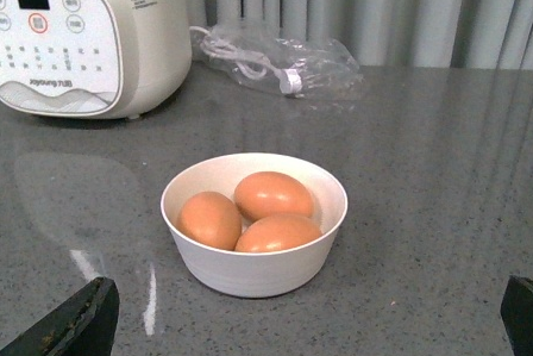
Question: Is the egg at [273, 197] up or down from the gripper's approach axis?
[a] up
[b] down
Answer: [b] down

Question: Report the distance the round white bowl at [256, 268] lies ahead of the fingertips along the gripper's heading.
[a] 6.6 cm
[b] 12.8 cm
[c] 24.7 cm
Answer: [b] 12.8 cm

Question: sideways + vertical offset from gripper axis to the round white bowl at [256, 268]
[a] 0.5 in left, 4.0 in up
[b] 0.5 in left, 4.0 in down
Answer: [b] 0.5 in left, 4.0 in down

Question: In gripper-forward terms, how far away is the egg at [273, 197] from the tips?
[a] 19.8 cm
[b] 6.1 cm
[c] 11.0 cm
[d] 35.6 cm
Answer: [a] 19.8 cm

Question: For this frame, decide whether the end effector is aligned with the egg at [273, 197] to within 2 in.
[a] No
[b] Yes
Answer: [a] No

